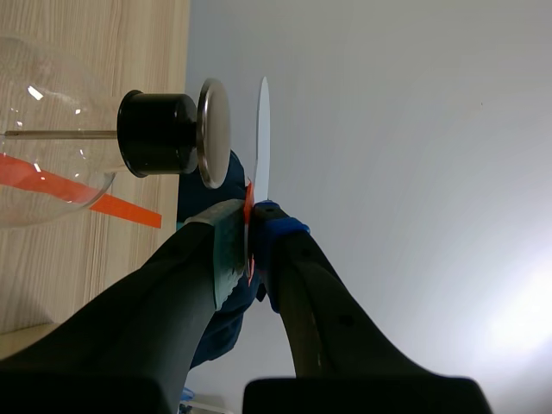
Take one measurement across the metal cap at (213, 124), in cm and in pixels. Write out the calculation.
Physical size: about 4.8 cm
Endpoints: (213, 78), (213, 188)
Size in pixels = 188 - 78 = 110 px
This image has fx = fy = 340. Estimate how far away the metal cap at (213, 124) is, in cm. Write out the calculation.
Depth = focal length * physical size / size in pixels = 340 * 4.8 / 110 = 14.8 cm
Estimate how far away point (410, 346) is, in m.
1.52
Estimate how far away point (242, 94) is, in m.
0.97
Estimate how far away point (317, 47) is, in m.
0.90
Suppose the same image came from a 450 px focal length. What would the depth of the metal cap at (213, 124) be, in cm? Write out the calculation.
Depth = focal length * physical size / size in pixels = 450 * 4.8 / 110 = 19.6 cm
